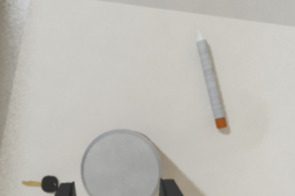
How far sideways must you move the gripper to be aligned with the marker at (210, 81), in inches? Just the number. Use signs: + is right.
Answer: 4.6
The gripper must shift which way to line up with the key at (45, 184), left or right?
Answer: left
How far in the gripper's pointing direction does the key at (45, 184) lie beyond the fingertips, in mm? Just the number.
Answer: 177
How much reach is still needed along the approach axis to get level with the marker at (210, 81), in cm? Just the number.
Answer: 21.7
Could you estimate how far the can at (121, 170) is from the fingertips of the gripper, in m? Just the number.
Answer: 0.119
